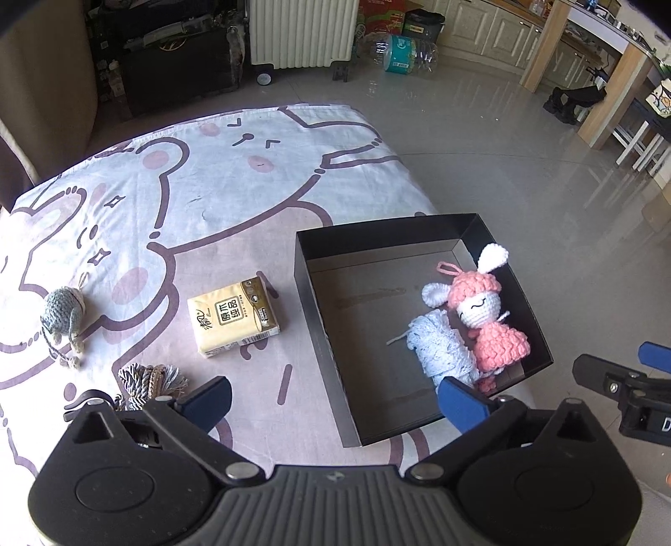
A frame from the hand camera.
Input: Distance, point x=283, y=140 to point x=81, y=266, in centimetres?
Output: 34.1 cm
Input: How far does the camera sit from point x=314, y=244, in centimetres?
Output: 27.7 cm
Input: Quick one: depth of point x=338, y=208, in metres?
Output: 0.371 m
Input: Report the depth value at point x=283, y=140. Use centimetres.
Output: 42.8 cm
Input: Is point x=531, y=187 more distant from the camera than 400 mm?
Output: Yes
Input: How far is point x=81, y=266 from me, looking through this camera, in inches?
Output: 11.8 in
